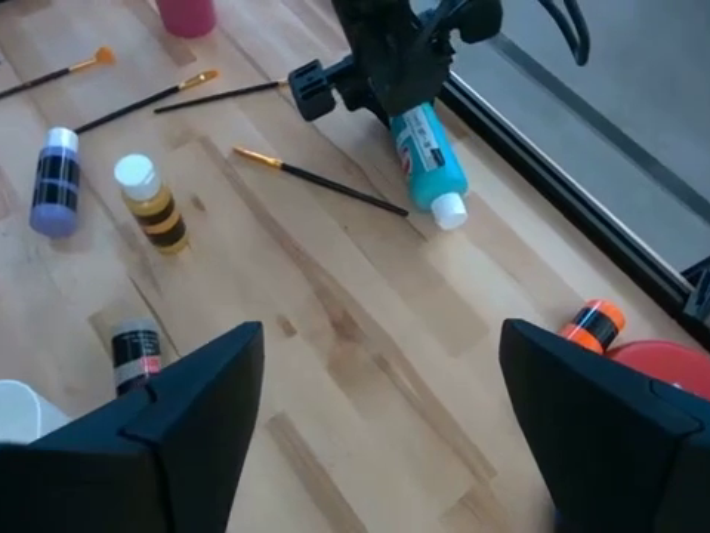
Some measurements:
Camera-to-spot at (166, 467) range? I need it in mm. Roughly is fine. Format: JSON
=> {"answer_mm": 61}
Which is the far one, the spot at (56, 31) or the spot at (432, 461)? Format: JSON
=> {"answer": "spot at (56, 31)"}
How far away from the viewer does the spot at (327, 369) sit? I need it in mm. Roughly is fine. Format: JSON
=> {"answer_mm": 383}
